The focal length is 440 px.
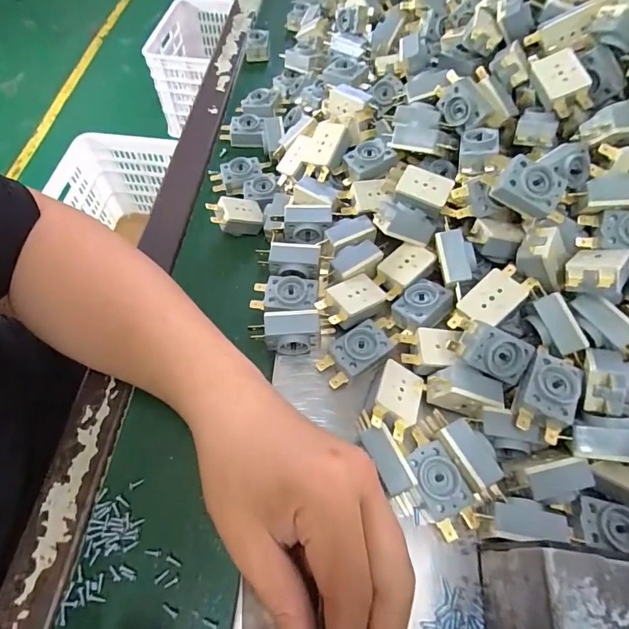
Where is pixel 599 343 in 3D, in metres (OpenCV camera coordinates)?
(0.171, 0.016, 0.279)

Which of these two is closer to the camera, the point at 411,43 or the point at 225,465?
the point at 225,465

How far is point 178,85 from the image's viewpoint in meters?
1.43

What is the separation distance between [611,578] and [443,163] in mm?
275

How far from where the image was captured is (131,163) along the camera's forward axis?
1208 mm

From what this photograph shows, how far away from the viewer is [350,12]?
462 mm

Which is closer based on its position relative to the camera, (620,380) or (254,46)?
(620,380)

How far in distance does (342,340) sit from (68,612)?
0.23 metres

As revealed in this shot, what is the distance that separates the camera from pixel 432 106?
357mm

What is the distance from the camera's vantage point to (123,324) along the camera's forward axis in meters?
0.27

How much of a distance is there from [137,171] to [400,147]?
3.634 ft

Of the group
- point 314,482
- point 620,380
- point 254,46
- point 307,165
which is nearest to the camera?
point 314,482

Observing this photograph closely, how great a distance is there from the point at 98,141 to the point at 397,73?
1.04 metres

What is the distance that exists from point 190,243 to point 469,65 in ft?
0.94

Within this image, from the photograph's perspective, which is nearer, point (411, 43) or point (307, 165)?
point (307, 165)

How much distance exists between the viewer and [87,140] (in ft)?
3.73

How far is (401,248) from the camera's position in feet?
1.07

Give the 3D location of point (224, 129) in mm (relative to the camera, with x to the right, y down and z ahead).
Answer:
(-95, -194, 441)

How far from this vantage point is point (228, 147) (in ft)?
1.45

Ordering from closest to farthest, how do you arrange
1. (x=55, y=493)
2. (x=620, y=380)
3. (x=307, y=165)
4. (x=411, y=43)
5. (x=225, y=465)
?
(x=225, y=465) < (x=620, y=380) < (x=55, y=493) < (x=307, y=165) < (x=411, y=43)

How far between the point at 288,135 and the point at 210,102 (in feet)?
0.49

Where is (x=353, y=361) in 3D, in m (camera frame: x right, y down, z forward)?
(0.024, 0.030, 0.287)

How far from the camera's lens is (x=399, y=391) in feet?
0.89
